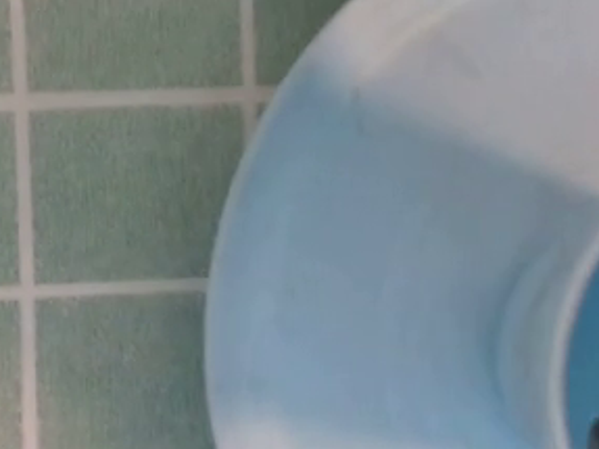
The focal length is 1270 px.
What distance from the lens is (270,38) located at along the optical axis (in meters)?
0.290

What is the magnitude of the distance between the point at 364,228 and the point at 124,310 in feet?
0.188

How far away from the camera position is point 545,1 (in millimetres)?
289

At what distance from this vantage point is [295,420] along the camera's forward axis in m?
0.273

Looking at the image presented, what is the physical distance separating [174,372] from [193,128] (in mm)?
56

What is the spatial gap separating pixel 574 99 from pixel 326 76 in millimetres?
59

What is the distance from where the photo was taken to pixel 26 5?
0.290 m

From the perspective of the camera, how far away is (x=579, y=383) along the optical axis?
272 millimetres

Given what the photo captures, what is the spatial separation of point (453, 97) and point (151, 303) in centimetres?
8.3

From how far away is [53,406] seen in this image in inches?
11.28

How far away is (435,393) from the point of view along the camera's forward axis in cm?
27.6

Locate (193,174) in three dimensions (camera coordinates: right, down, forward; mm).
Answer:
(-24, -11, 290)

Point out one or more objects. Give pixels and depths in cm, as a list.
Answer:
- plate [360, 303]: 27.8 cm

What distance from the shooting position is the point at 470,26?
0.946 ft

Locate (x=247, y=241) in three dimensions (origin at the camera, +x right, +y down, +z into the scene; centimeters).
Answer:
(-1.1, 0.4, 27.5)
